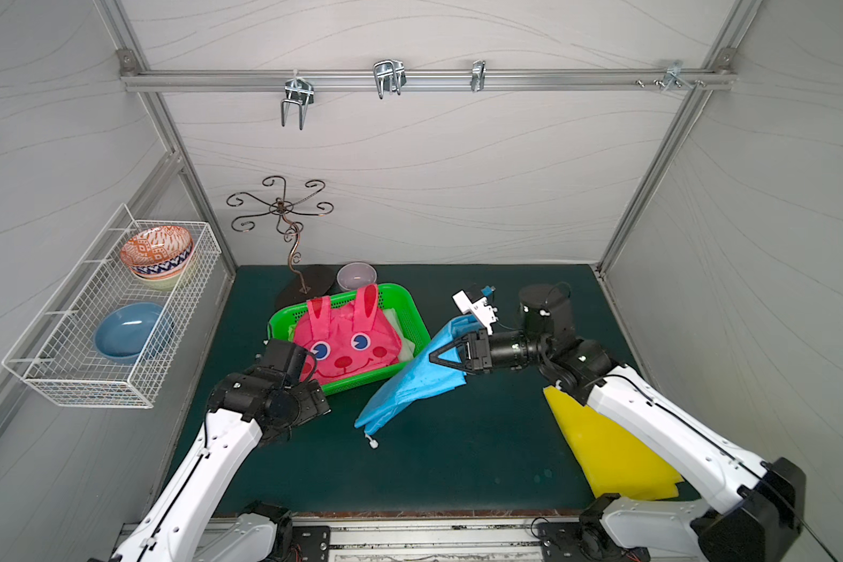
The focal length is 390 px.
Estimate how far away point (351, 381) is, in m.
0.869
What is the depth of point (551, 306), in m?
0.542
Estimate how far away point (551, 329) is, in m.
0.551
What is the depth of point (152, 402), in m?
0.603
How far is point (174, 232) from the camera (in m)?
0.746
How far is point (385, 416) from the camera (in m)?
0.669
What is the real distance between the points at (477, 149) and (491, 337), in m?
0.569
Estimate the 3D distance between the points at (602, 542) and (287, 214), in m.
0.901
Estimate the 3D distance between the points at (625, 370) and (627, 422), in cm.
6.7
